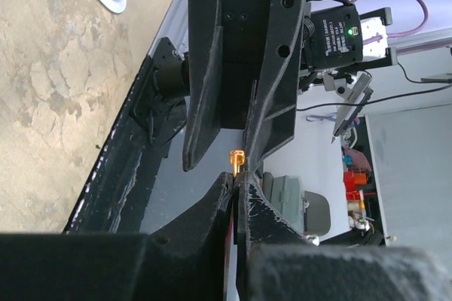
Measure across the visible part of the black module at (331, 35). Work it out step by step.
Real size ≈ 5.4 cm
Endpoints: (328, 9), (336, 67)
Size in the image = sqrt((336 - 328)^2 + (67 - 9)^2) = 59 px
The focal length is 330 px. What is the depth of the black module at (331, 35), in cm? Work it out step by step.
Distance = focal length * real size / size in the image = 330 * 5.4 / 59 = 30.2 cm
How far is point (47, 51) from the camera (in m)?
0.38
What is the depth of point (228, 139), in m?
0.86
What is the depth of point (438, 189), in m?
2.70
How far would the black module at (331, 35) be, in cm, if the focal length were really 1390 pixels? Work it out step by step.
Distance = focal length * real size / size in the image = 1390 * 5.4 / 59 = 127.2 cm
